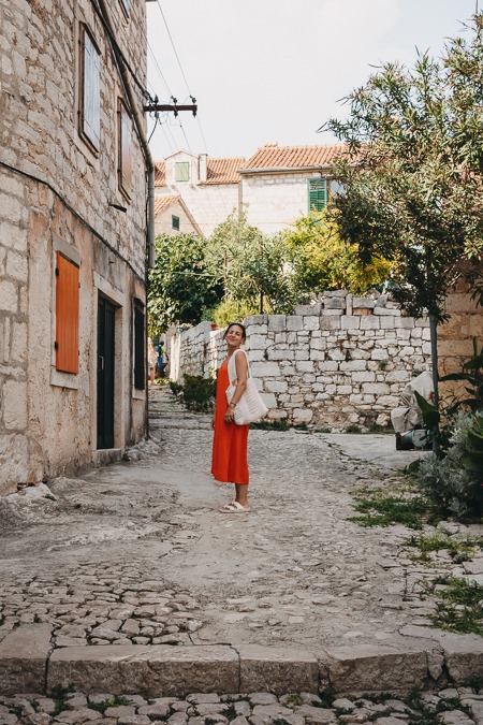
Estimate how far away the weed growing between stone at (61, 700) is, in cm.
303.9
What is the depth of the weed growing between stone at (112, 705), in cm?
297.7
